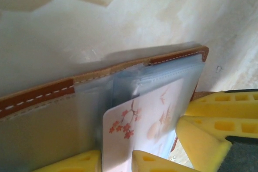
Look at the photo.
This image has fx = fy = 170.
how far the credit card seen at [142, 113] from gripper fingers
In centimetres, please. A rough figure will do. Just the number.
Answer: 3
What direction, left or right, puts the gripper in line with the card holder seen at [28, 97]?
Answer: left
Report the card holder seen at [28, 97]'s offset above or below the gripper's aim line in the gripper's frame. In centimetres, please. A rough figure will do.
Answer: 5 up
